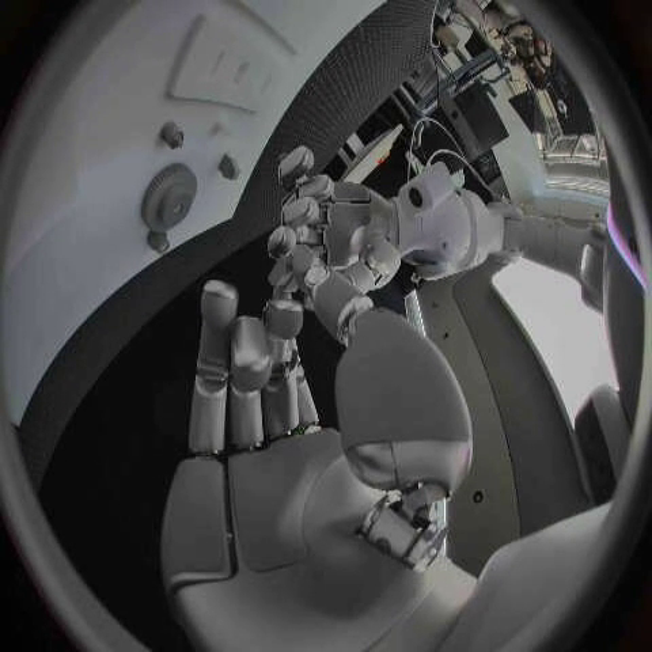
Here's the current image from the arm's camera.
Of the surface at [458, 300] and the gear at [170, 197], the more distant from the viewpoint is the surface at [458, 300].
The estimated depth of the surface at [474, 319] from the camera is 1.4 metres.
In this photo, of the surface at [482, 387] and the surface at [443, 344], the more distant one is the surface at [443, 344].
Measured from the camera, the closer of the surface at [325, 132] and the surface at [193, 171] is the surface at [193, 171].
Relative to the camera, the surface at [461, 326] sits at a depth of 1.7 metres.
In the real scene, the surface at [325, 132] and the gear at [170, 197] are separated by 0.4 metres, point to point.
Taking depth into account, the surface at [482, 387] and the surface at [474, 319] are 0.5 metres apart.
